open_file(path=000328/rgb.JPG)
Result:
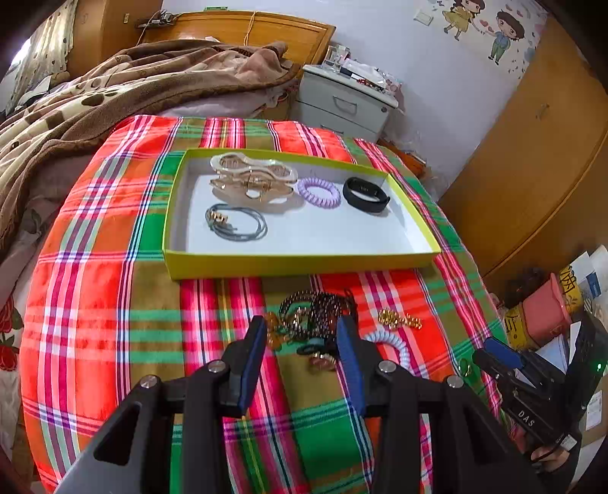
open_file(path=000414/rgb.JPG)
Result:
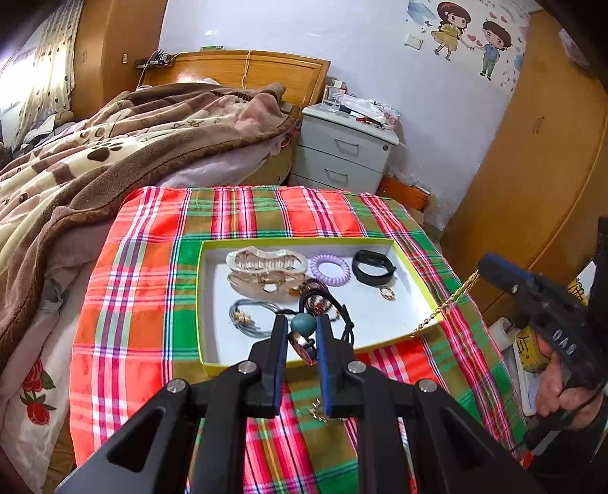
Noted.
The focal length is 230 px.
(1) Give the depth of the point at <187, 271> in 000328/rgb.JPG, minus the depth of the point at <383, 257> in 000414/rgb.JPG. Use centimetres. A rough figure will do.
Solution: -17cm
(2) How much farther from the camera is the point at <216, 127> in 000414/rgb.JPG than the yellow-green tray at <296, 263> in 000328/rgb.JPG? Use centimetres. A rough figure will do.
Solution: 39cm
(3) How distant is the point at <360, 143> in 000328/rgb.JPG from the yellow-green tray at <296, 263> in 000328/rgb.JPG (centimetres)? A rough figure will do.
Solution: ~38cm
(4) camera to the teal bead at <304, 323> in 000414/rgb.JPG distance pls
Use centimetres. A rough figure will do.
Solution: ~12cm
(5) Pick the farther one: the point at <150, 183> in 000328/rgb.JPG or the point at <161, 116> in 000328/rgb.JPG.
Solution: the point at <161, 116> in 000328/rgb.JPG
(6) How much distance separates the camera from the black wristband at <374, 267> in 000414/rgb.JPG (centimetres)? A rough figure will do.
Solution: ~33cm
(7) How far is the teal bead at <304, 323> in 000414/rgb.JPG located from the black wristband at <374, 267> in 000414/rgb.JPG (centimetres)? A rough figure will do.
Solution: ~24cm
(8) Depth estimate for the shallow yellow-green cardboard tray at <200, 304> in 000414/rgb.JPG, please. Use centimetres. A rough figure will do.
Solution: ~21cm
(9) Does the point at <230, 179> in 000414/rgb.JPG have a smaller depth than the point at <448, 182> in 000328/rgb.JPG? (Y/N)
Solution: Y
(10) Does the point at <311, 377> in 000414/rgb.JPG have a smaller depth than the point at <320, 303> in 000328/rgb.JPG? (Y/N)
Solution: N
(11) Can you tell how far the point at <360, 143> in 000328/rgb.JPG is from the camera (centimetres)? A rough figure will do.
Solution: ~44cm
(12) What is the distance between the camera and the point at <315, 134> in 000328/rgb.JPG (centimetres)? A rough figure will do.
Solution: ~38cm
